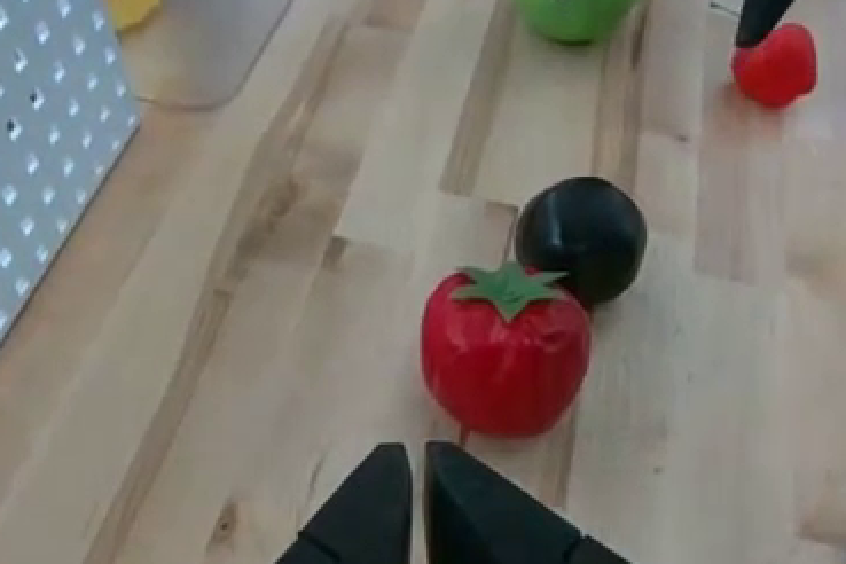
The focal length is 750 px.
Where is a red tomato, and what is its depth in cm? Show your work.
Position in the image: (507, 329)
Opposite edges: (505, 264), (505, 434)
Span in pixels = 434 − 264 = 170 px
True span ≈ 6.6 cm
Distance = focal length × true span ÷ span in pixels = 750 × 6.6 ÷ 170 = 29.1 cm
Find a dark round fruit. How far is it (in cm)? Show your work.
Position in the image: (578, 228)
Opposite edges: (532, 200), (638, 272)
Span in pixels = √((638 − 532)² + (272 − 200)²) = 128 px
True span ≈ 5.5 cm
Distance = focal length × true span ÷ span in pixels = 750 × 5.5 ÷ 128 = 32.2 cm
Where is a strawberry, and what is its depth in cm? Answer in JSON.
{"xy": [771, 67], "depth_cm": 40.1}
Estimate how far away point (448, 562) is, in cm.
8.8
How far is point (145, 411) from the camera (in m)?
0.321
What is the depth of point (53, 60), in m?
0.329
